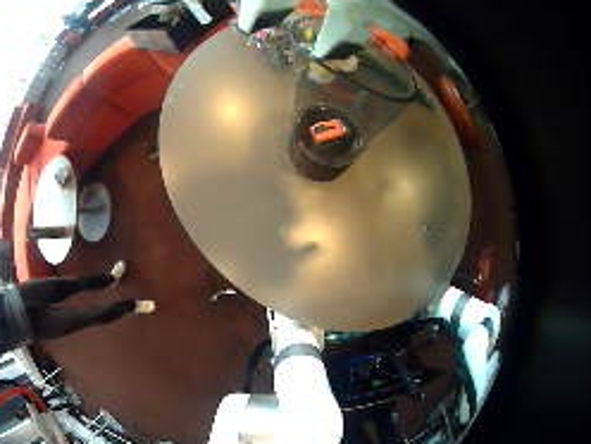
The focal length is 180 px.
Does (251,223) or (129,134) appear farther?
(129,134)

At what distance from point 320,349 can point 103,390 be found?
3.10m

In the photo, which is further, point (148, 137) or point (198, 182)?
point (148, 137)

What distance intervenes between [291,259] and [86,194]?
1.94m

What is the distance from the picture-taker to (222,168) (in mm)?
350

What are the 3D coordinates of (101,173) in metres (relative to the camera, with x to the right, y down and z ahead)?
(-1.677, -0.587, 0.973)

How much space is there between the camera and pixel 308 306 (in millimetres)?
357

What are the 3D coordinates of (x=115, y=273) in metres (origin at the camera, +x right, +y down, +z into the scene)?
(-1.347, 0.374, 0.847)

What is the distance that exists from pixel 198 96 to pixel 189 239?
981 mm

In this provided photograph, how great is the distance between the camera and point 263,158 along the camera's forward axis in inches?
14.26

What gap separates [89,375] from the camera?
66.6cm

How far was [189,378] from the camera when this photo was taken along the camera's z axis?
981 mm

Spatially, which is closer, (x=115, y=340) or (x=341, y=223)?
(x=341, y=223)

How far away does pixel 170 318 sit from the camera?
1000 mm

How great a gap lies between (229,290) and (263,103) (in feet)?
3.52

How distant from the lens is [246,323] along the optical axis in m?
1.09

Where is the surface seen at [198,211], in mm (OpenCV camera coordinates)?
(-194, -28, 337)

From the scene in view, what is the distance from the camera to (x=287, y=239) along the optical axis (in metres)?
0.36

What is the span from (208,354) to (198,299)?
0.48 metres

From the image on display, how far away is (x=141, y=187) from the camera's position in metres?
1.03

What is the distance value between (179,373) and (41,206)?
203.8cm
